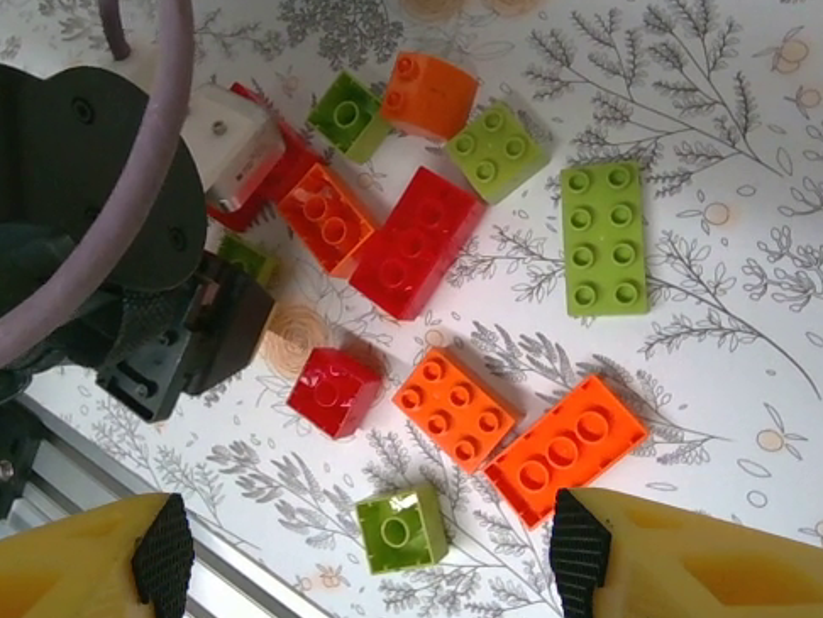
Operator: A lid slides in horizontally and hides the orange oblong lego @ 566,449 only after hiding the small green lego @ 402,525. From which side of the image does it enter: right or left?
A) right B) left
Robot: B
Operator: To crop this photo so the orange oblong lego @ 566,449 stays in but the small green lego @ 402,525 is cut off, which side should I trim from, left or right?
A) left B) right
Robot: A
